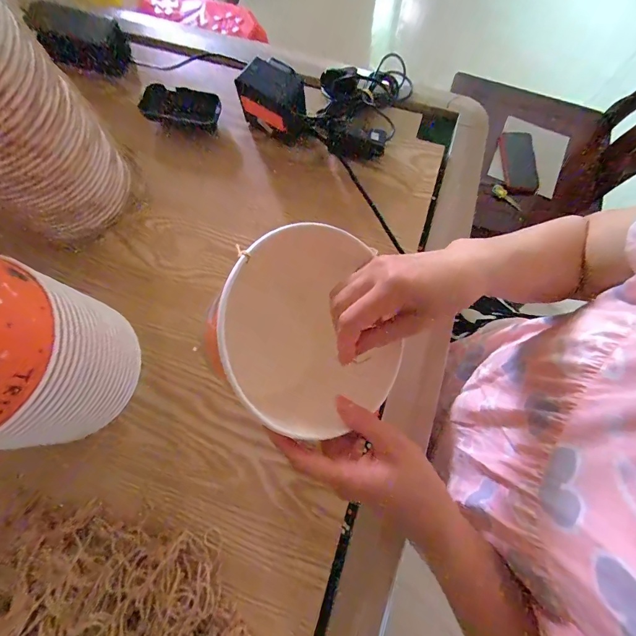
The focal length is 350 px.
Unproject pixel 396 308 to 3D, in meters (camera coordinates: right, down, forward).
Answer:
(0.057, -0.007, 0.253)

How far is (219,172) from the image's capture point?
50.2 cm

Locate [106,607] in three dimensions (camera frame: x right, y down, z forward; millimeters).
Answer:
(-192, 263, 316)

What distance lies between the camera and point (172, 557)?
0.347 metres

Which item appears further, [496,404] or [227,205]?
[227,205]

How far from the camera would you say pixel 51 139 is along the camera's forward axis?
1.256ft

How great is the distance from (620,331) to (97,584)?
0.502m

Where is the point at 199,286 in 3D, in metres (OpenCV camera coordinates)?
(-0.151, -0.040, 0.443)

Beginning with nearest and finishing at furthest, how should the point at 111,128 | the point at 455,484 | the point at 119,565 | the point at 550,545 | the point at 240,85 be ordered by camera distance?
the point at 550,545, the point at 119,565, the point at 455,484, the point at 240,85, the point at 111,128

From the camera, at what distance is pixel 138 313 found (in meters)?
0.431

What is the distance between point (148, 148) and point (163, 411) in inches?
14.34

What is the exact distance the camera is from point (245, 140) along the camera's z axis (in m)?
0.513

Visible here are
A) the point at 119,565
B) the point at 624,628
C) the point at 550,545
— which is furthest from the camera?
the point at 119,565

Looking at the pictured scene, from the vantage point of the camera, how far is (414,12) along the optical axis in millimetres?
489

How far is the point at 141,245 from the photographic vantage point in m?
0.456

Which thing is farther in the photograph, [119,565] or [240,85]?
[240,85]

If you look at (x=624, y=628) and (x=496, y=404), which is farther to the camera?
(x=496, y=404)

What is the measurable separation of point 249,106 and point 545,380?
47.5cm

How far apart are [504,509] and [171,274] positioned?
43.6cm

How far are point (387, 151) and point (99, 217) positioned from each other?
392 millimetres

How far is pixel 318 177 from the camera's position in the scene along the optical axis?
1.603ft

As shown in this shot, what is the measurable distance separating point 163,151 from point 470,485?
571 millimetres

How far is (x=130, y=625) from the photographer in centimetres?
31.3
